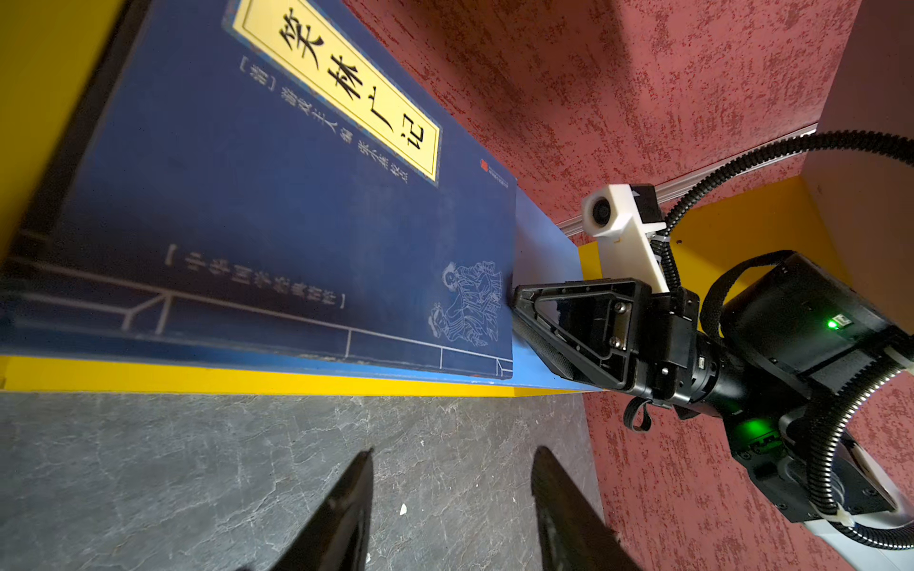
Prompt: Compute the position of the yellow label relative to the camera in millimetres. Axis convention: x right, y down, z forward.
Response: (-63, -90, 120)

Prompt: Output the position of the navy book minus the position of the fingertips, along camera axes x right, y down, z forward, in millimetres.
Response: (-59, -75, 13)

